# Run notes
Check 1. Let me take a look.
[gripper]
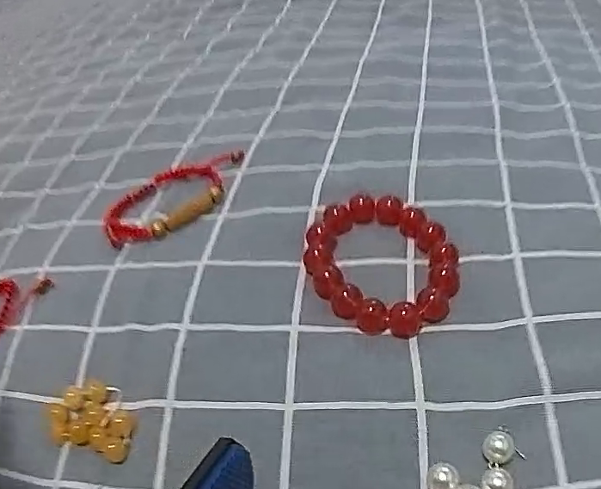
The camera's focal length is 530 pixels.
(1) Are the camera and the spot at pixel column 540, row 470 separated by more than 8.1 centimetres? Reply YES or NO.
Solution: YES
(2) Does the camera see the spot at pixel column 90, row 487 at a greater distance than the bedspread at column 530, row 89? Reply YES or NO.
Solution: NO
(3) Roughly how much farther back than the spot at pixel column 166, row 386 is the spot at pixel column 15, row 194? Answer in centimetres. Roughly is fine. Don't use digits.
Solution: fourteen centimetres
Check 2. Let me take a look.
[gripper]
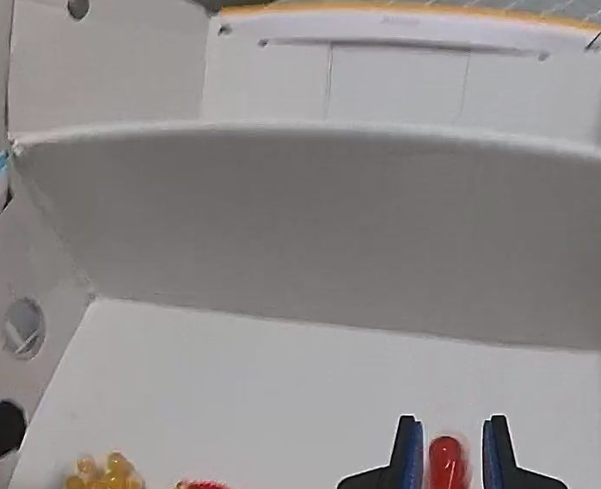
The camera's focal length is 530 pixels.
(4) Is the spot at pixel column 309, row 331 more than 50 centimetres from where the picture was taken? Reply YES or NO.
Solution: NO
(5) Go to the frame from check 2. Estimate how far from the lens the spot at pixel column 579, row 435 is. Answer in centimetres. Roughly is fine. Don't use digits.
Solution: twenty-one centimetres
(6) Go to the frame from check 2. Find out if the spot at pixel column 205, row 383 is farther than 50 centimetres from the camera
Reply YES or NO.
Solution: NO
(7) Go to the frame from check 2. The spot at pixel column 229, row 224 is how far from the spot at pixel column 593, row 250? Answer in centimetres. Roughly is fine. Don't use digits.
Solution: sixteen centimetres
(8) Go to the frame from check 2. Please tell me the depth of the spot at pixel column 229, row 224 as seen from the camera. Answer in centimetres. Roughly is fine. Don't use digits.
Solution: twenty-five centimetres
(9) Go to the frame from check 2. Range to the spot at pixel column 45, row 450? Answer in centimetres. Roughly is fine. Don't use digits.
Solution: twenty-six centimetres
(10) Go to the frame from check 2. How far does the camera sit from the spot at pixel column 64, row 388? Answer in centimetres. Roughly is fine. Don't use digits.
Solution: twenty-nine centimetres
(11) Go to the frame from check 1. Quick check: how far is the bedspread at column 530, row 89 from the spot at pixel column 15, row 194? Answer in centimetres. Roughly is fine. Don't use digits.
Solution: thirty-eight centimetres
